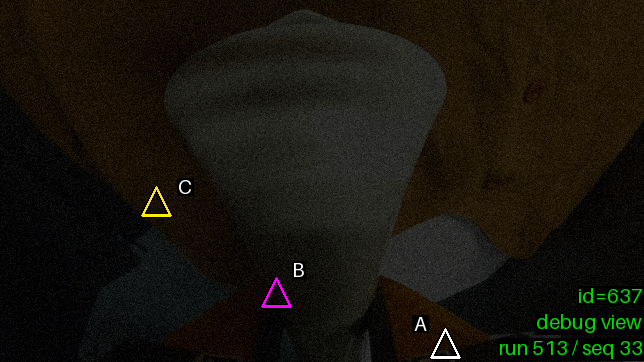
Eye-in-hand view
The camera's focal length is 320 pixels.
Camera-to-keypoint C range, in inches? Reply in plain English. Close to 5.7 in.
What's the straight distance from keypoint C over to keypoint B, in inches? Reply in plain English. Around 3.2 in, point to point.
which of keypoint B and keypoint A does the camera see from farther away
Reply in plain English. Keypoint B is the more distant one.
